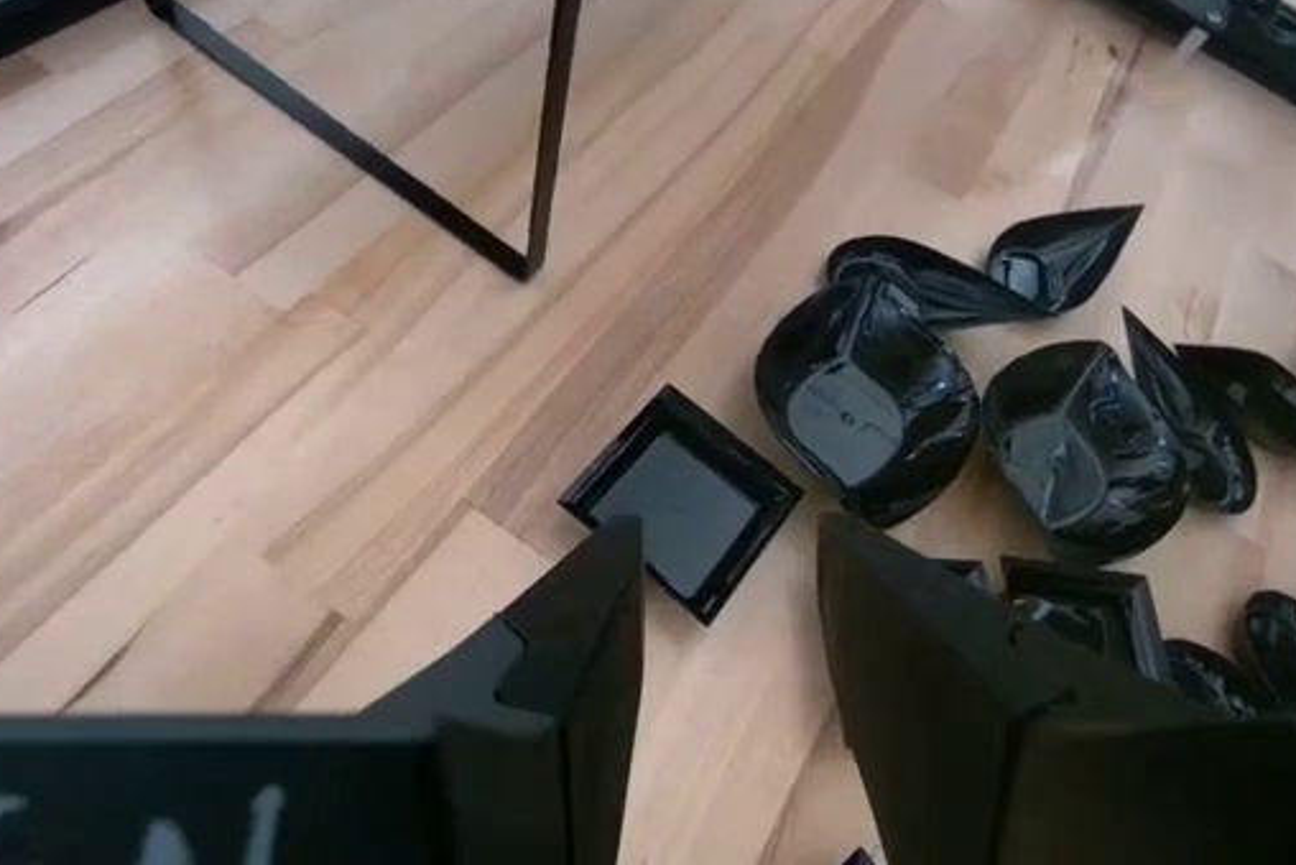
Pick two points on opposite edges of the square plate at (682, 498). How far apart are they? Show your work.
Physical span: about 6.2 cm
Edges: (613, 441), (755, 558)
Span in the image = sqrt((755 - 613)^2 + (558 - 441)^2) = 184 px
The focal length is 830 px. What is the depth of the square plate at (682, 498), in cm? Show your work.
Distance from the camera = focal length * physical span / span in the image = 830 * 6.2 / 184 = 28.0 cm
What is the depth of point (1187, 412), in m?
0.350
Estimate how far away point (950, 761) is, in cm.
6.9
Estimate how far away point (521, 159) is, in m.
0.350
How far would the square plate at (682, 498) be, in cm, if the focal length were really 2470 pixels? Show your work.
Distance from the camera = focal length * physical span / span in the image = 2470 * 6.2 / 184 = 83.2 cm
